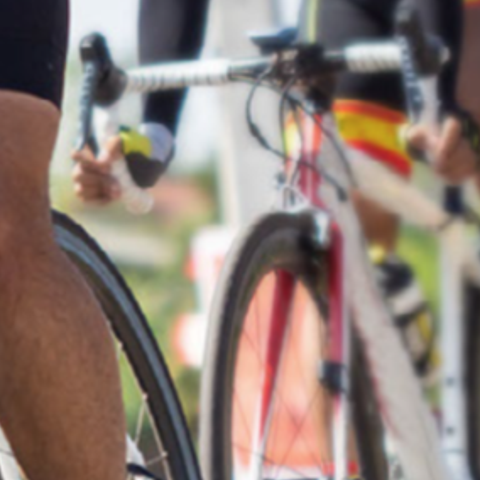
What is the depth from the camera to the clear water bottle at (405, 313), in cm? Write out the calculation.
Edges: (372, 245), (429, 374)
Real size across the line of sight ≈ 35.6 cm
Apparent size = √((429 - 372)² + (374 - 245)²) = 141 px
Focal length ≈ 4420 px
Depth = focal length × real size / apparent size = 4420 × 35.6 / 141 = 1116.0 cm
